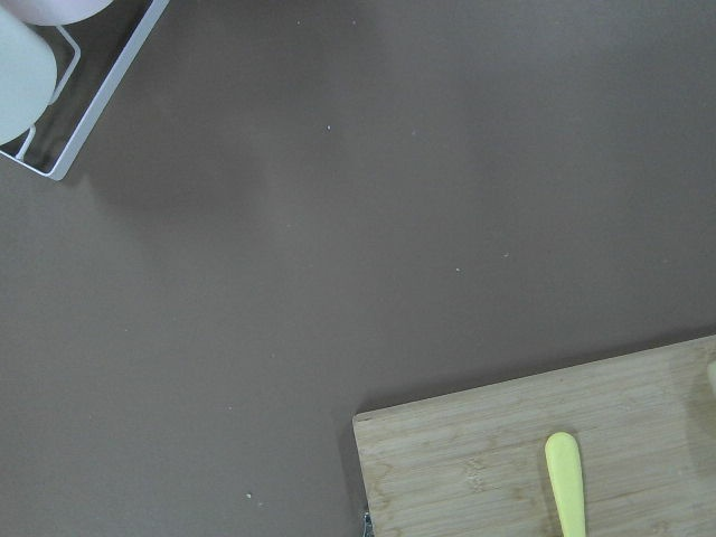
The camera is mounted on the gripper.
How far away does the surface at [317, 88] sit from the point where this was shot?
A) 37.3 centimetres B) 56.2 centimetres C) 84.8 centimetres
A

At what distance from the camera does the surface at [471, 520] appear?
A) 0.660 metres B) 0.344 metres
B

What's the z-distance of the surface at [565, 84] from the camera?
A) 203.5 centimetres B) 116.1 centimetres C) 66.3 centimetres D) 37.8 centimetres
D

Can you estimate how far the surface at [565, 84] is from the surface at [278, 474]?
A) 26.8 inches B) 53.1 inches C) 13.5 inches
C

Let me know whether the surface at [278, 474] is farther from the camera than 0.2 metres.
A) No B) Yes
B

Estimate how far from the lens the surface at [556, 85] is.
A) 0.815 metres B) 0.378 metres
B

